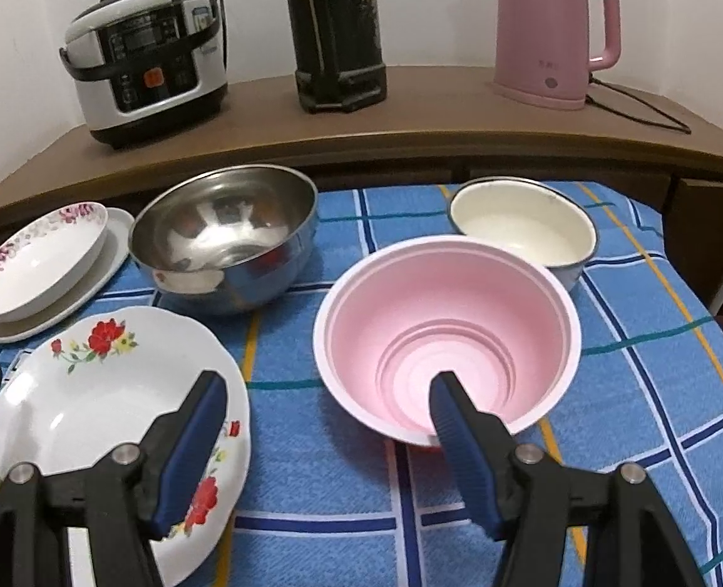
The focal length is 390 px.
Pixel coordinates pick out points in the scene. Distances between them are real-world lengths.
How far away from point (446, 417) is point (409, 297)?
11.0cm

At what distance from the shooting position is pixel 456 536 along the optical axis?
13.8 cm

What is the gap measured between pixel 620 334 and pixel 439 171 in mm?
244

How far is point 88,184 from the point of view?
33.9cm

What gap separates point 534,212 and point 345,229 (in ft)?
0.490

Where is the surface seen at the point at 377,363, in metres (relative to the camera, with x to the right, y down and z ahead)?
(0.009, 0.037, 0.200)

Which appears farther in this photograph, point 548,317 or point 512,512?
point 548,317

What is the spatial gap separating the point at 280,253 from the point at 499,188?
0.557 feet

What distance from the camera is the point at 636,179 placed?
0.389 m

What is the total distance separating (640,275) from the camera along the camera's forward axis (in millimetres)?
248

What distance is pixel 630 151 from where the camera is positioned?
1.177 feet

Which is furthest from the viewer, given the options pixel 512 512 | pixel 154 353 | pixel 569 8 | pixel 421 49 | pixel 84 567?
pixel 421 49

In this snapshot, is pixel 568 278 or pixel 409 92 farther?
pixel 409 92

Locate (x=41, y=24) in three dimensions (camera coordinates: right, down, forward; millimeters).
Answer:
(-642, -556, 425)

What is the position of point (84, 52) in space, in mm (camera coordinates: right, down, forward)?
(-314, -281, 292)

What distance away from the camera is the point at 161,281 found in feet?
0.637

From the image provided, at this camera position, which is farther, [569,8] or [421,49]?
[421,49]

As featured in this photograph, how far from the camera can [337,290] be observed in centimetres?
18.3

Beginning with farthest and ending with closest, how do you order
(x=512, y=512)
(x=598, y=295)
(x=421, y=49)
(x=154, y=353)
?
1. (x=421, y=49)
2. (x=598, y=295)
3. (x=154, y=353)
4. (x=512, y=512)

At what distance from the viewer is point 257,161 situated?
35.1cm

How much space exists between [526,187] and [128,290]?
12.46 inches

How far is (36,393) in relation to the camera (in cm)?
16.6

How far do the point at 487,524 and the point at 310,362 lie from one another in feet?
0.516
